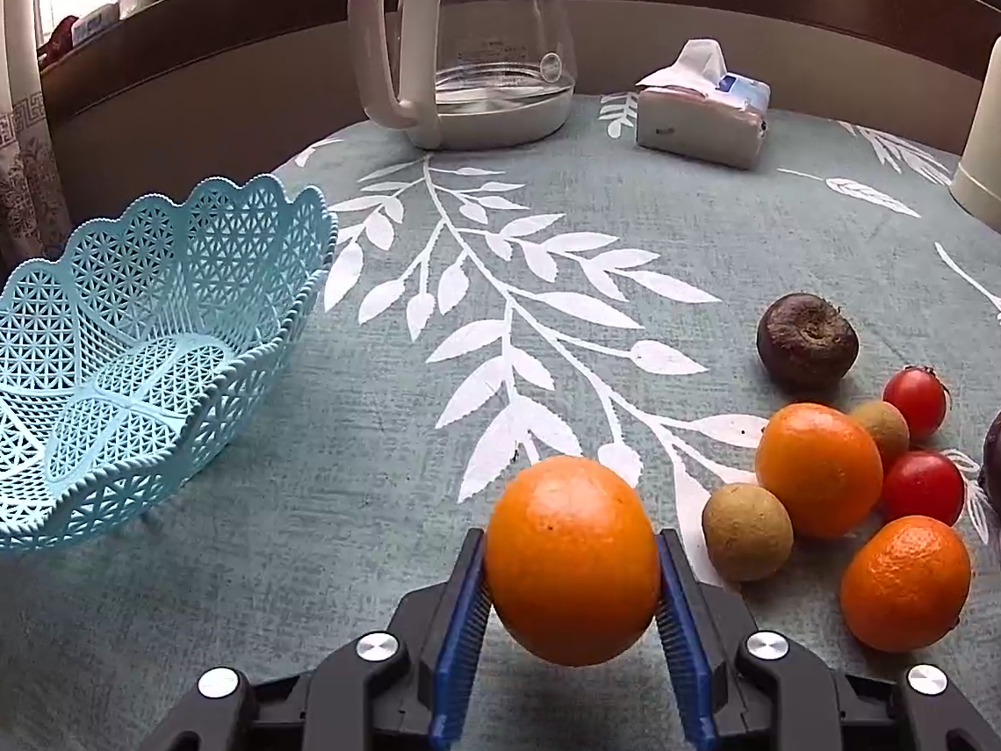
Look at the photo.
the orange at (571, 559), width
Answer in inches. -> ~1.4 inches.
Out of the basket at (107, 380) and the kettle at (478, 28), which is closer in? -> The basket.
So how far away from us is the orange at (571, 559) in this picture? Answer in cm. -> ~9.5 centimetres.
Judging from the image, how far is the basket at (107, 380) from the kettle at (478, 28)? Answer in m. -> ~0.348 metres.
